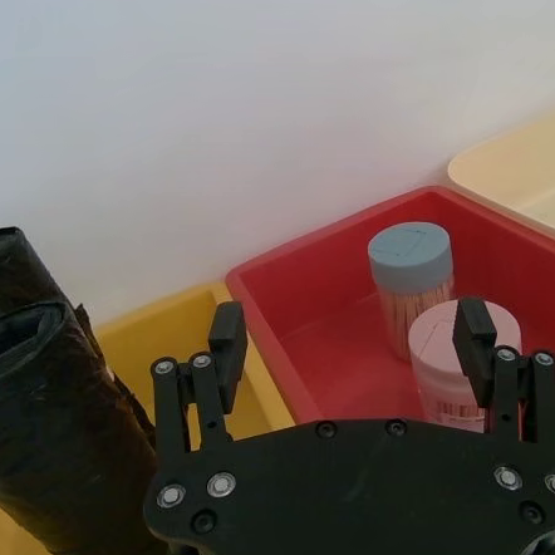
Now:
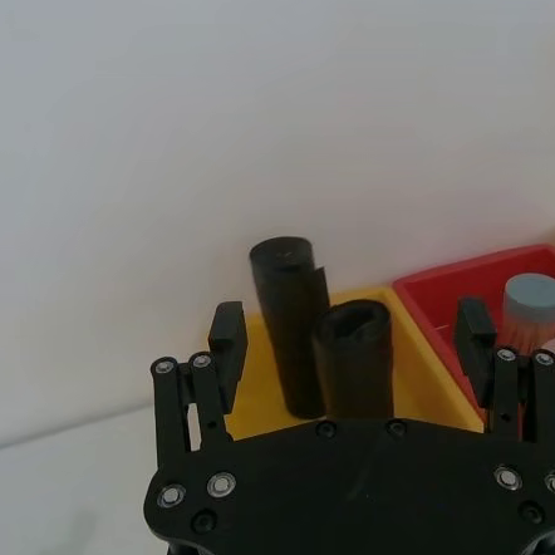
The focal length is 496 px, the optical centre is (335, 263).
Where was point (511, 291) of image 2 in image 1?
[376, 252]
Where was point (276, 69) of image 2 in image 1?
out of view
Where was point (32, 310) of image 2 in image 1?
out of view
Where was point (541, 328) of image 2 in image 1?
[427, 293]
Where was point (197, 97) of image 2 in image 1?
out of view
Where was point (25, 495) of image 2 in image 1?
out of view
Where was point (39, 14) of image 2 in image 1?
out of view
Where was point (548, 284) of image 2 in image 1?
[426, 233]
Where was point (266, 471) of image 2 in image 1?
on the gripper
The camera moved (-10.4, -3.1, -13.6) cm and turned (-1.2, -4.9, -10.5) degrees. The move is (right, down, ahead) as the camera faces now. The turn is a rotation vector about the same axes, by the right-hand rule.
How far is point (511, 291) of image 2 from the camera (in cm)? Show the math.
Match in image 1: (376, 252)
Lens distortion: small
Without the rotation = (376, 252) rotated by (1.2, 4.9, 10.5) degrees = (421, 253)
Parallax in x = 421 - 511 = -90 px
Pixels from centre = 421 - 335 = 86 px
Depth = (focal length · move right - pixels from centre · move ahead) / parallax = (496 · (-10.4) - 86 · (-13.6)) / (-90) = (-5158.4 - (-1169.6)) / (-90) = -3988.8 / (-90) = 44.3 cm
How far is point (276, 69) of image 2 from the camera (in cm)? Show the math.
Match in image 1: out of view, so can't triangulate
Depth ≈ 36.6 cm
